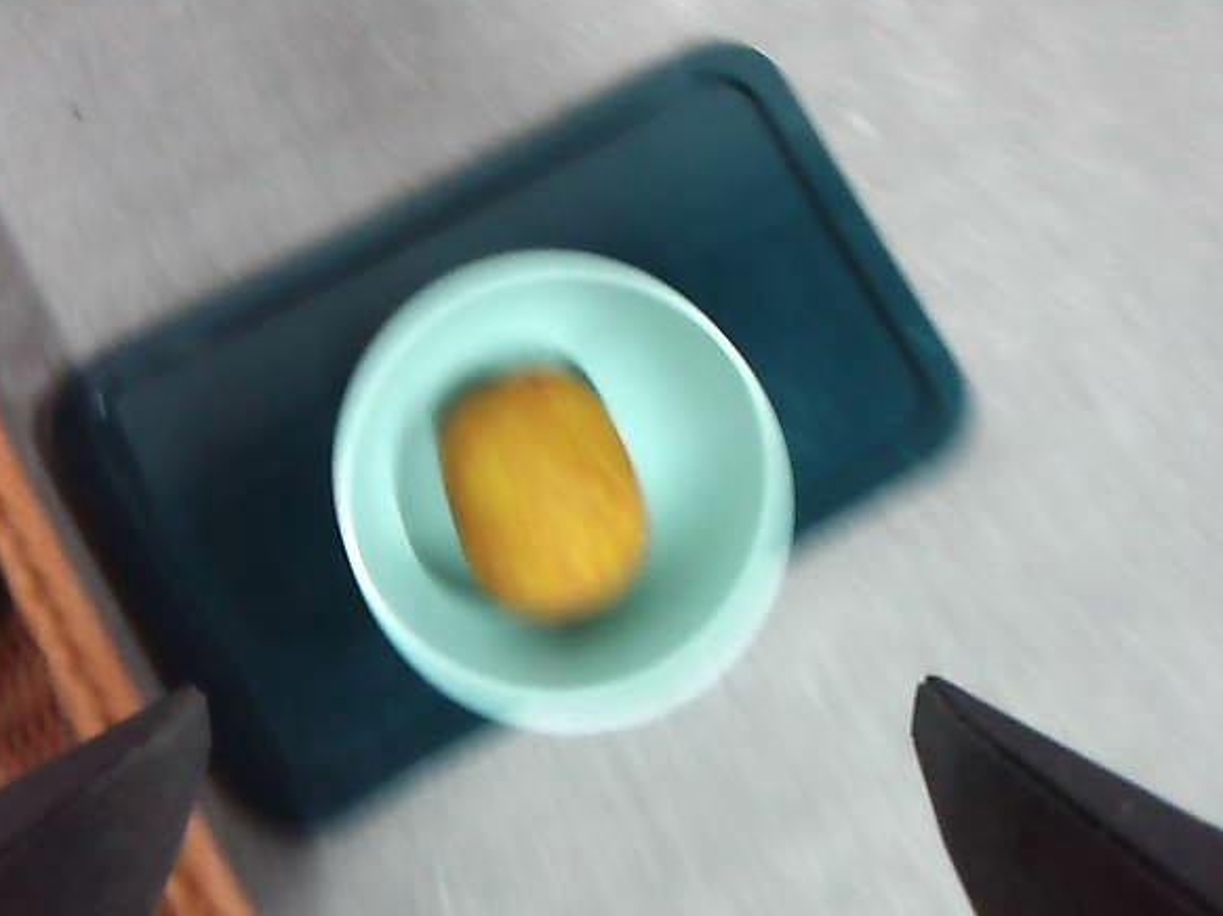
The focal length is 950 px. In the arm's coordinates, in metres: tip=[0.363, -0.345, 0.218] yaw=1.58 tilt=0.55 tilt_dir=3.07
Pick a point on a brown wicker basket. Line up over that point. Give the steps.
Brown wicker basket: pixel (9, 735)
Spot straight below the gripper: (546, 684)
Gap right in the picture: about -0.157 m
Gap up in the picture: about -0.014 m
Picture right, in the arm's axes = (cos(yaw), sin(yaw)) = (cos(1.58), sin(1.58)) = (-0.009, 1.000)
Picture up, in the arm's axes = (-sin(yaw), cos(yaw)) = (-1.000, -0.009)
Move = gap right * picture right + gap up * picture up = -0.157 * (-0.009, 1.000) + (-0.014) * (-1.000, -0.009) = (0.015, -0.157) m
Goal = tip + move = (0.363, -0.345) + (0.015, -0.157) = (0.378, -0.502) m
Length of the move = sqrt(0.015^2 + (-0.157)^2) = 0.158 m
Lined up already (within 0.02 m)? 0.158 >= 0.02, so no
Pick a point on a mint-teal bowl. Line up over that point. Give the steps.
Mint-teal bowl: pixel (691, 413)
Spot straight below the gripper: (546, 684)
Gap right in the picture: about 0.045 m
Gap up in the picture: about 0.081 m
Picture right, in the arm's axes = (cos(yaw), sin(yaw)) = (cos(1.58), sin(1.58)) = (-0.009, 1.000)
Picture up, in the arm's axes = (-sin(yaw), cos(yaw)) = (-1.000, -0.009)
Move = gap right * picture right + gap up * picture up = 0.045 * (-0.009, 1.000) + 0.081 * (-1.000, -0.009) = (-0.081, 0.044) m
Goal = tip + move = (0.363, -0.345) + (-0.081, 0.044) = (0.282, -0.301) m
Length of the move = sqrt((-0.081)^2 + 0.044^2) = 0.092 m
Lined up already (within 0.02 m)? 0.092 >= 0.02, so no
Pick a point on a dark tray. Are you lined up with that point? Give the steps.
Dark tray: pixel (697, 177)
Spot straight below the gripper: (546, 684)
Gap right in the picture: about 0.055 m
Gap up in the picture: about 0.172 m
Picture right, in the arm's axes = (cos(yaw), sin(yaw)) = (cos(1.58), sin(1.58)) = (-0.009, 1.000)
Picture up, in the arm's axes = (-sin(yaw), cos(yaw)) = (-1.000, -0.009)
Move = gap right * picture right + gap up * picture up = 0.055 * (-0.009, 1.000) + 0.172 * (-1.000, -0.009) = (-0.172, 0.053) m
Goal = tip + move = (0.363, -0.345) + (-0.172, 0.053) = (0.191, -0.292) m
Length of the move = sqrt((-0.172)^2 + 0.053^2) = 0.180 m
Lined up (within 0.02 m)? 0.180 >= 0.02, so no
